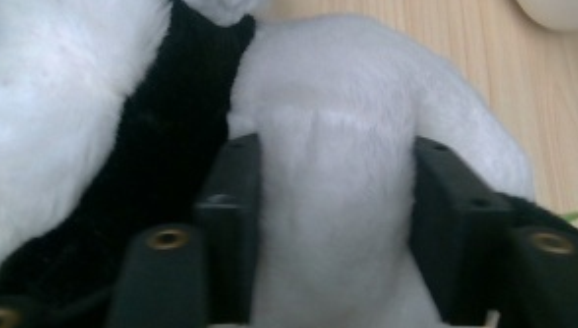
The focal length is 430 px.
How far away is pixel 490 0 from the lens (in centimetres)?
26.7

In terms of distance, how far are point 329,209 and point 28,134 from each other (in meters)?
0.056

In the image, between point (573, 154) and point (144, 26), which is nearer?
point (144, 26)

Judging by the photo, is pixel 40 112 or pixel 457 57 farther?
pixel 457 57

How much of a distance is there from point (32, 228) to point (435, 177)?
7.5 cm

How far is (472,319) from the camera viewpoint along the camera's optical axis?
7.3cm

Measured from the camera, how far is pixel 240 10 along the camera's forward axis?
0.348 feet

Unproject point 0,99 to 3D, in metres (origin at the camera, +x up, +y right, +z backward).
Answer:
(0.011, -0.051, -0.075)

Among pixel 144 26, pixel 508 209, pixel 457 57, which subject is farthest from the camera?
pixel 457 57

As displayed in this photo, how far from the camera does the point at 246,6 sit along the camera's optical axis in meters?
0.108

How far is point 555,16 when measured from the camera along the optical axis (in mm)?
248

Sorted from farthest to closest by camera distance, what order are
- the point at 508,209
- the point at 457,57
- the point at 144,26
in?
the point at 457,57 > the point at 144,26 > the point at 508,209

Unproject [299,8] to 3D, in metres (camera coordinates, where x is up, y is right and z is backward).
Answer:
(0.087, 0.006, -0.234)

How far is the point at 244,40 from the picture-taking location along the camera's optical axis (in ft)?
0.355

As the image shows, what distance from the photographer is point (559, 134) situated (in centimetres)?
26.0

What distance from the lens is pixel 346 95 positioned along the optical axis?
0.084 metres

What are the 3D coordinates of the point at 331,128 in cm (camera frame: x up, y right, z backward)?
(0.7, 0.8, -7.9)

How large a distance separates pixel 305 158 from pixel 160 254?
32 mm

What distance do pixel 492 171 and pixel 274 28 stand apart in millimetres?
64

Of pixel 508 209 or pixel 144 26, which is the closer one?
pixel 508 209

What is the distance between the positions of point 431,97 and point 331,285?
0.045 meters

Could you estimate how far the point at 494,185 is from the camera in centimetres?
9.4
